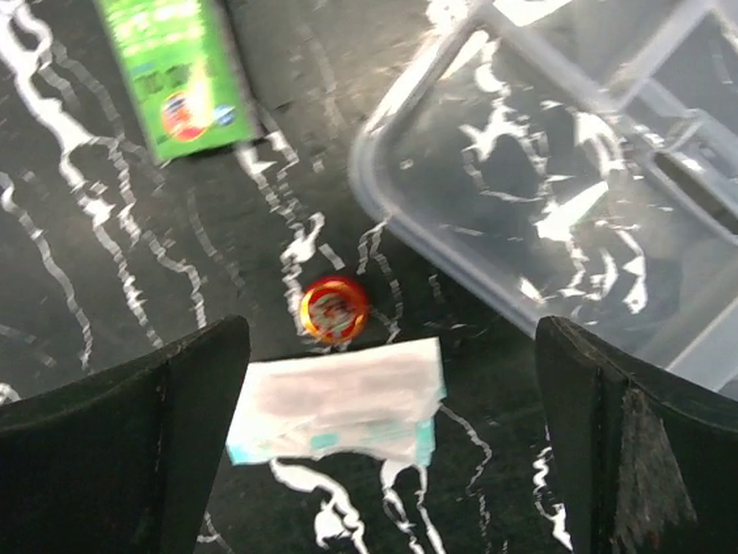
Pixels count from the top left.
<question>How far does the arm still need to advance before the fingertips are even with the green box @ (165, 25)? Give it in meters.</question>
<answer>I'd say 0.079 meters.</answer>
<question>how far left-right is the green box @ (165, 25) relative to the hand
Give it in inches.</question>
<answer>2.8 inches to the left, approximately.</answer>
